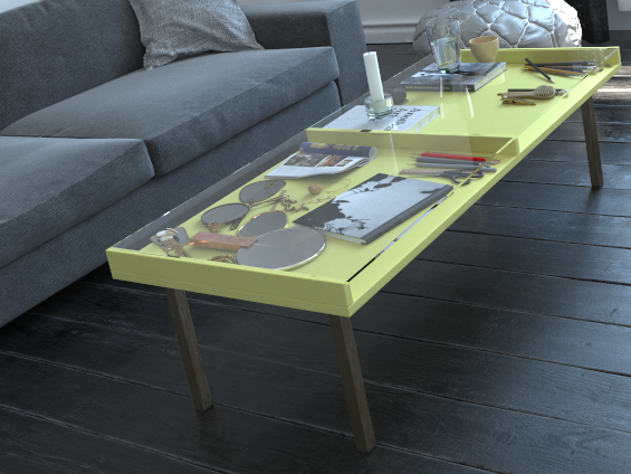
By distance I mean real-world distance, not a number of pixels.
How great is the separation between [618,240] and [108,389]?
4.24 ft

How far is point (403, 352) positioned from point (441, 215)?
39 cm

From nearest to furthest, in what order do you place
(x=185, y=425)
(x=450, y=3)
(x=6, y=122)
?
(x=185, y=425)
(x=6, y=122)
(x=450, y=3)

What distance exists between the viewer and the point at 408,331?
2334 millimetres

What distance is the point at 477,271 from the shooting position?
8.29 ft

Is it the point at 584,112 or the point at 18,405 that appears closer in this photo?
the point at 18,405

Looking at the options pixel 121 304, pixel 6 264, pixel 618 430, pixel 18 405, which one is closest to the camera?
pixel 618 430

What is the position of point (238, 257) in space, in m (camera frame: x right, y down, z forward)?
(-0.85, 0.21, 11.31)

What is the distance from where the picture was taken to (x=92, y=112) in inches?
128

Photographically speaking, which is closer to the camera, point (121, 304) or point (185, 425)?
point (185, 425)

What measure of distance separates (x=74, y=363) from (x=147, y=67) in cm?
149

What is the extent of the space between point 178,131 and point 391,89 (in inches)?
367

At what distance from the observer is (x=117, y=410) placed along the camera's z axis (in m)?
2.30

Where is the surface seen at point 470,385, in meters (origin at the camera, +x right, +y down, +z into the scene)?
(0.32, 0.30, 2.09)

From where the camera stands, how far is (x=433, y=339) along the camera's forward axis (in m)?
2.28

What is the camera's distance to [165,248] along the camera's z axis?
38.0 feet

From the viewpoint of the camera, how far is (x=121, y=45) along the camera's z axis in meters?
3.71

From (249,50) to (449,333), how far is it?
1.77m

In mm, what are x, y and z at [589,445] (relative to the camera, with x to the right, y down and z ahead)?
(494, 371, 1832)

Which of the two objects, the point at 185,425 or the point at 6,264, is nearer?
the point at 185,425

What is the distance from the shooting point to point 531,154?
3171 millimetres

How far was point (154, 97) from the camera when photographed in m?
3.20

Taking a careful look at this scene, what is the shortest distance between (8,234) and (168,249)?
905cm
